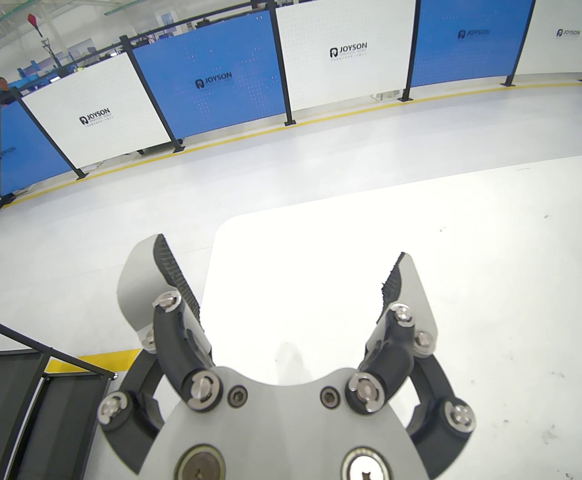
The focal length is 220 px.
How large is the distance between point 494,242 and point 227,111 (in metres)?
2.774

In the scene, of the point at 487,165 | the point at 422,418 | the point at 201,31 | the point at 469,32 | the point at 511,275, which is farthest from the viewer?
the point at 469,32

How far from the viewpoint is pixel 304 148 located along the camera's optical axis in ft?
6.809

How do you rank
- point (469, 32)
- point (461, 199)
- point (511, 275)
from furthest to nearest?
point (469, 32), point (461, 199), point (511, 275)

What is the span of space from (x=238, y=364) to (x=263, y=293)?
0.099 meters

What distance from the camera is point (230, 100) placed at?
2.349 metres

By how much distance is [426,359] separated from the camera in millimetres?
80

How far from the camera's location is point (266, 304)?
1.010ft

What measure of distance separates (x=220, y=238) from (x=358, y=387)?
0.395 m

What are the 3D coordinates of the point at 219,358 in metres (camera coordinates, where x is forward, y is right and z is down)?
(0.269, -0.080, 0.142)

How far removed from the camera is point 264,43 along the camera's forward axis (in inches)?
79.78

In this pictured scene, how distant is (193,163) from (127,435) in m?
2.568

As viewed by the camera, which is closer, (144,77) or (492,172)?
(492,172)

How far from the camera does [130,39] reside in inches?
74.07

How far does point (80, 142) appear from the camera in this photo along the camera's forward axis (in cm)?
236.5

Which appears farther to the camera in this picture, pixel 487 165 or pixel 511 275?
pixel 487 165

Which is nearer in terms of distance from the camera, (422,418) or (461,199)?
(422,418)

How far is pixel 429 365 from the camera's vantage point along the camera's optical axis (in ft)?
0.259

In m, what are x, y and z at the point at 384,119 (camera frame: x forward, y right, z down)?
(2.251, 1.080, -1.345)

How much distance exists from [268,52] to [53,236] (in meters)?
2.685

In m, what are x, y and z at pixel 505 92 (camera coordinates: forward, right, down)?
(2.305, 2.654, -1.830)

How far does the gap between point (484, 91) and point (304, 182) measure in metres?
2.779

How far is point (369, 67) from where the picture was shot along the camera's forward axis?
2.288m
